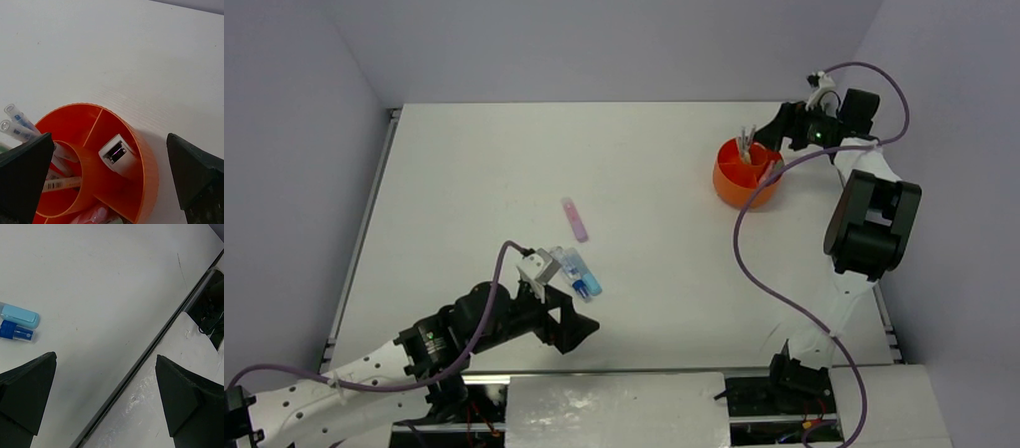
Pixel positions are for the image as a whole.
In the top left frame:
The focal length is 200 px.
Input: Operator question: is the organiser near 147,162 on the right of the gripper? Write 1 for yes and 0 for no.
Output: 1
